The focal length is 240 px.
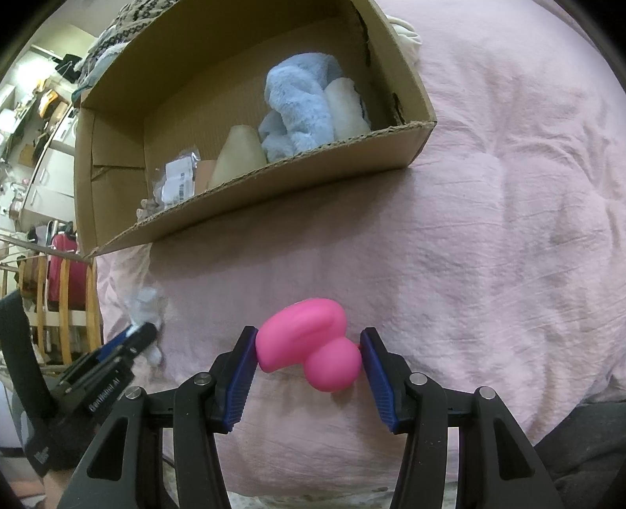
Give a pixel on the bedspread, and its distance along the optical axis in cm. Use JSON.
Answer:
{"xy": [510, 235], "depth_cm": 10.7}

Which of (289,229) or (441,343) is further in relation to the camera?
(289,229)

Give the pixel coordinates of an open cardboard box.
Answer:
(274, 188)

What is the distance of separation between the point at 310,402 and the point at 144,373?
213 millimetres

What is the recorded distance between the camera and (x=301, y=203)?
168 mm

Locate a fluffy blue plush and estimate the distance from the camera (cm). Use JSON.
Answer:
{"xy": [301, 109], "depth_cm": 11.7}

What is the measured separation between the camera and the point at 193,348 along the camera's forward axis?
0.591ft

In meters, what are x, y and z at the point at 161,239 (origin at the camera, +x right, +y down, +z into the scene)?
(-0.161, -0.018, 0.222)

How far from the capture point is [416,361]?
0.357 feet

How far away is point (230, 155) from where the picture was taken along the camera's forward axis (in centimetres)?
14.2

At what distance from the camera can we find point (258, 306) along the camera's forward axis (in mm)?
165

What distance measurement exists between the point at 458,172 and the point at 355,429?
0.17 meters

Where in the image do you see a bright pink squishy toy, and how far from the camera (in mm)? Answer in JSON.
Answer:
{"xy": [309, 346], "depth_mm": 98}

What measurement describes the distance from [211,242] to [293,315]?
0.13 meters

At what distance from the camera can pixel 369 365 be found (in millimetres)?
95

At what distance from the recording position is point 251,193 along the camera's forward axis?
0.13 meters

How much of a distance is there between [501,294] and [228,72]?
11.65 inches

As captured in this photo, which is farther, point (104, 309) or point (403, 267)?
point (104, 309)

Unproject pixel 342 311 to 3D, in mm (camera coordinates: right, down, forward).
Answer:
(14, 26, 109)

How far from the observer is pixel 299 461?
10.6cm

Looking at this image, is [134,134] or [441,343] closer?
[441,343]
